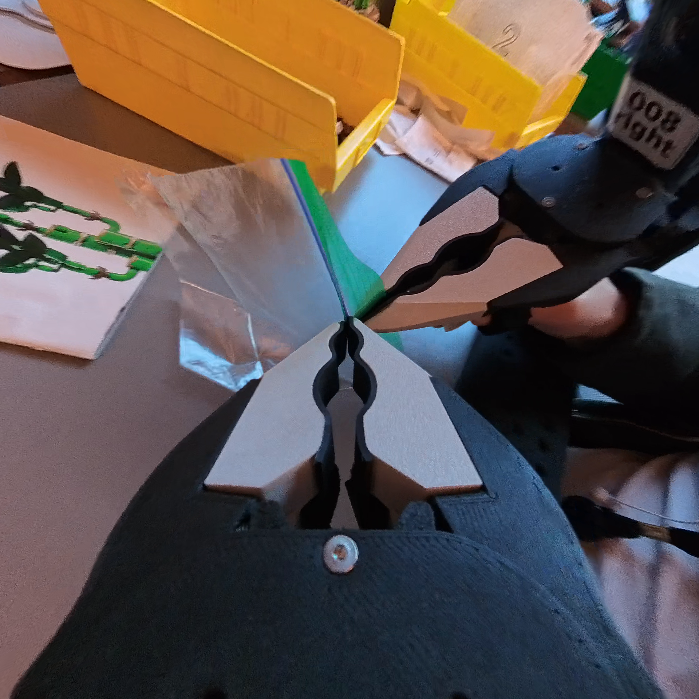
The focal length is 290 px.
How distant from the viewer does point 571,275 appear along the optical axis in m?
0.137

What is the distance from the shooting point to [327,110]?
0.230 metres

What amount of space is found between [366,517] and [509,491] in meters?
0.149

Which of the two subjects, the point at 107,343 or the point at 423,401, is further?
the point at 107,343

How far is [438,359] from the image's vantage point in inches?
10.52

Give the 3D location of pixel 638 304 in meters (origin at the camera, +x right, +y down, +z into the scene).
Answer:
(0.213, -0.033, 0.216)

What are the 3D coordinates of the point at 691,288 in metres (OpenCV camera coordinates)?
(0.269, -0.048, 0.230)

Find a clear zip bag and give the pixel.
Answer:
(257,242)

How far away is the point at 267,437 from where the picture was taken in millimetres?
76

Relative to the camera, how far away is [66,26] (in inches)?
10.11

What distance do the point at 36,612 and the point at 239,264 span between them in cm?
18.9

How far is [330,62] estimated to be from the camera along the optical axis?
1.202 feet

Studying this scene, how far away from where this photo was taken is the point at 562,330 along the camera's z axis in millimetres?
216

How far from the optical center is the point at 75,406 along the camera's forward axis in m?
0.175

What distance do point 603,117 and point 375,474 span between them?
3.491 ft

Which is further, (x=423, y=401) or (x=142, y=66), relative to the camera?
(x=142, y=66)

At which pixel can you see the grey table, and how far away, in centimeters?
(75, 435), 16.9 centimeters

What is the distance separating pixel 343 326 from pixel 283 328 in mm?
64

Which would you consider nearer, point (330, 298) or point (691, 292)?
point (330, 298)

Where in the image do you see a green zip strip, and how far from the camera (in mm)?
(340,257), 142 mm
